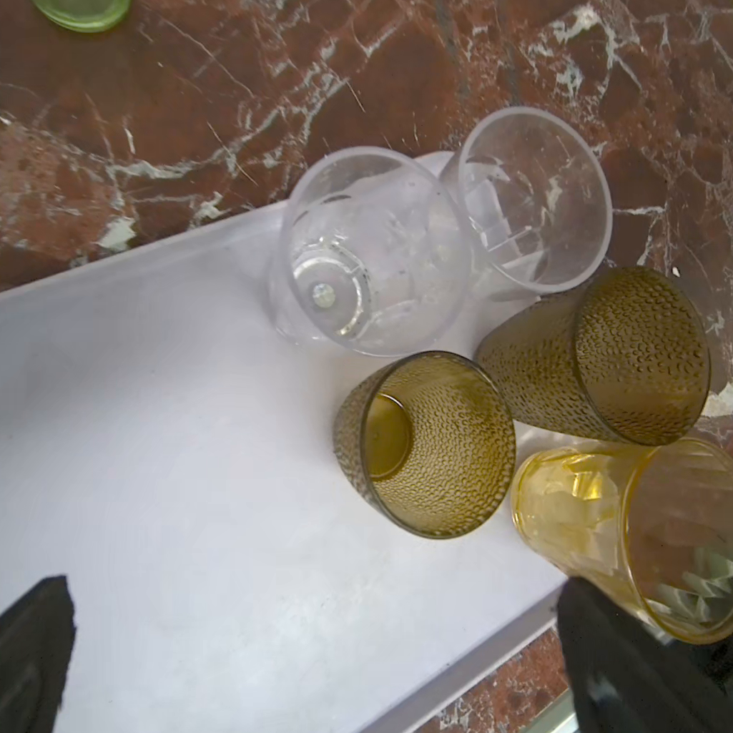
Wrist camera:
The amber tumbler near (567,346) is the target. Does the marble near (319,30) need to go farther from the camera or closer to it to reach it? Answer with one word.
Closer.
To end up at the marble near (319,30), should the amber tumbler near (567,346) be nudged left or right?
Left.
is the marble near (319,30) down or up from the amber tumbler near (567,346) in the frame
Up.
